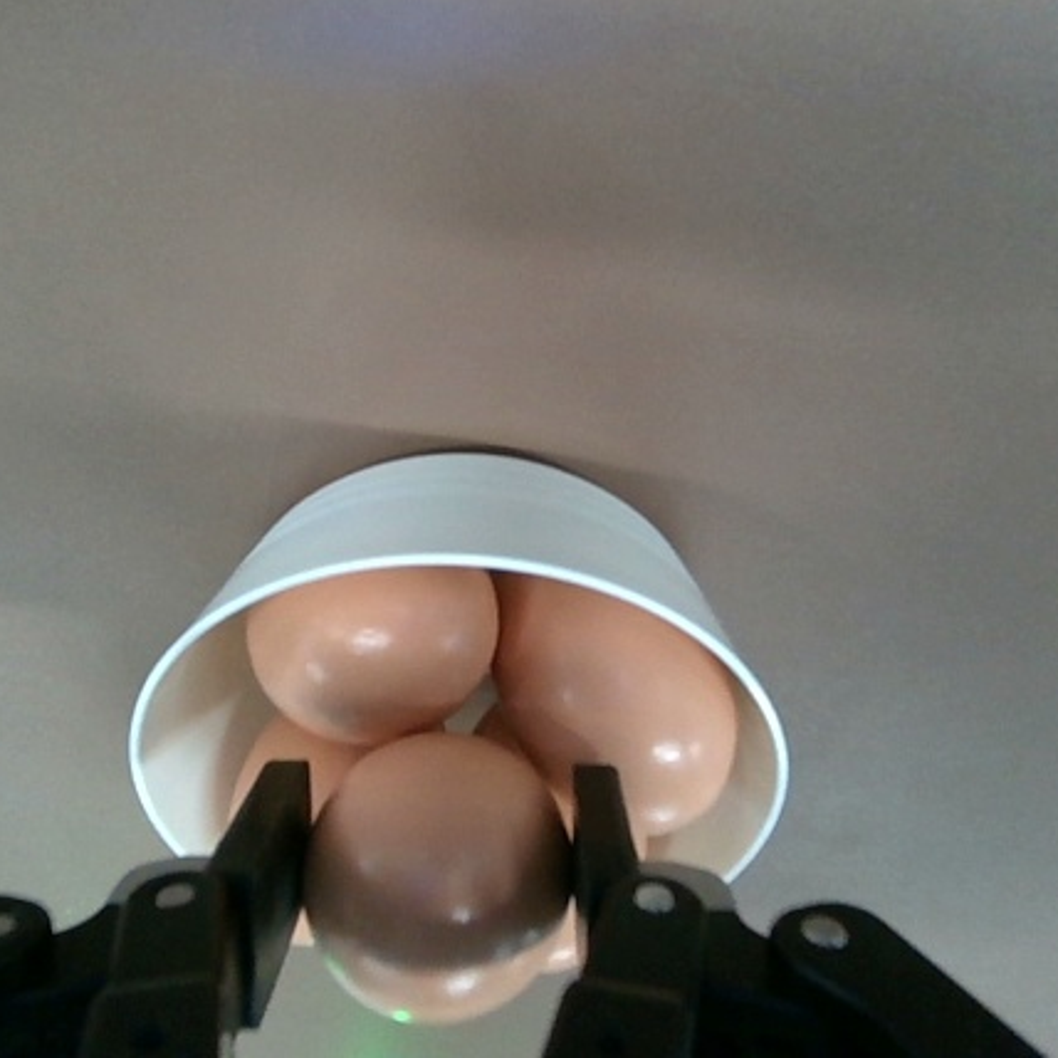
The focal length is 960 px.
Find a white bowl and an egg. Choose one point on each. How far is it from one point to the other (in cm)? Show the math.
White bowl: at (493, 512), depth ≈ 15.6 cm
Egg: at (367, 656), depth ≈ 15.1 cm
Offset in the image plane ≈ 3.0 cm
Depth offset = 15.6 - 15.1 = 0.5 cm
Total distance = sqrt(offset in the image plane^2 + depth offset^2) = sqrt(3.0^2 + 0.5^2) = 3.0 cm
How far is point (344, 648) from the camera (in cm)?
15.1
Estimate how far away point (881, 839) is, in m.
0.251
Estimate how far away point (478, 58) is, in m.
0.141
